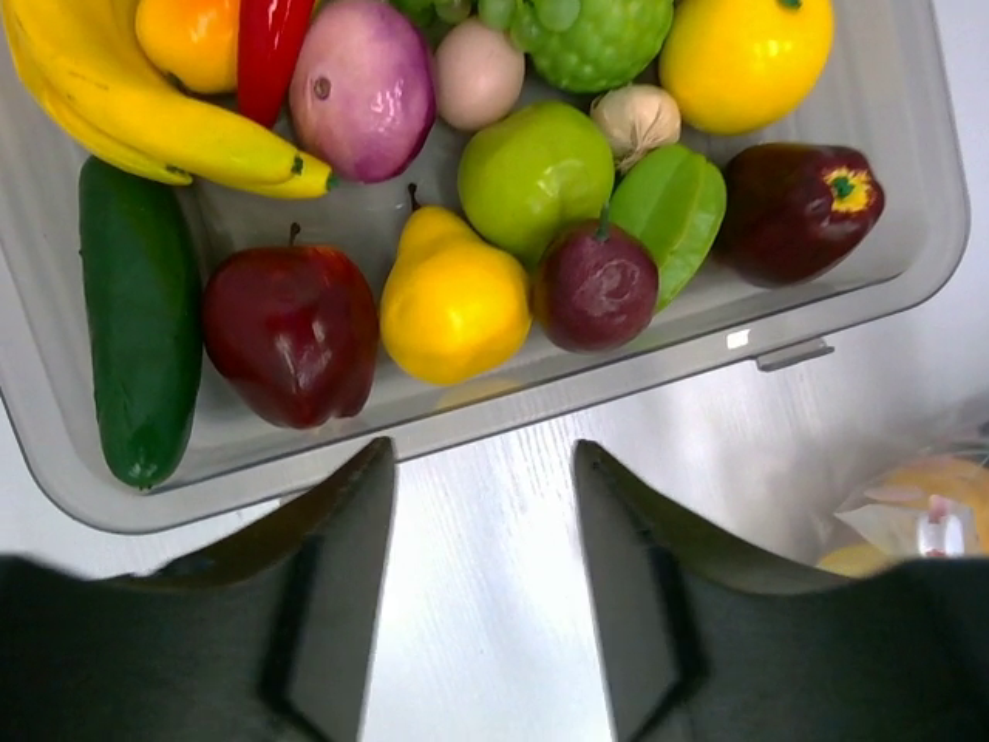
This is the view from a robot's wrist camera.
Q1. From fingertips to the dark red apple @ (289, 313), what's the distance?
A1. 14.8 cm

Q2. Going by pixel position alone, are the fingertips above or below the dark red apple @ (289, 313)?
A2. below

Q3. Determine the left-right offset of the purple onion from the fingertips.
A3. left by 5.9 cm

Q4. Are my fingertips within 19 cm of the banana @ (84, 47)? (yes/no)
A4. no

